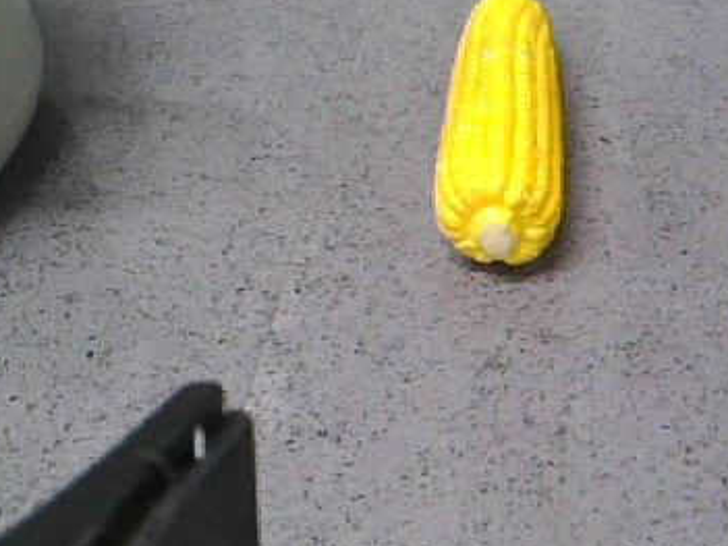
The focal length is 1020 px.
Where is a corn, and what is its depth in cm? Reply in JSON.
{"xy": [502, 123], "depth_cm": 39.1}
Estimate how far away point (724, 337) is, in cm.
37.0
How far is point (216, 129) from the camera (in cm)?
46.6
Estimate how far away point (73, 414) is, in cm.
35.0
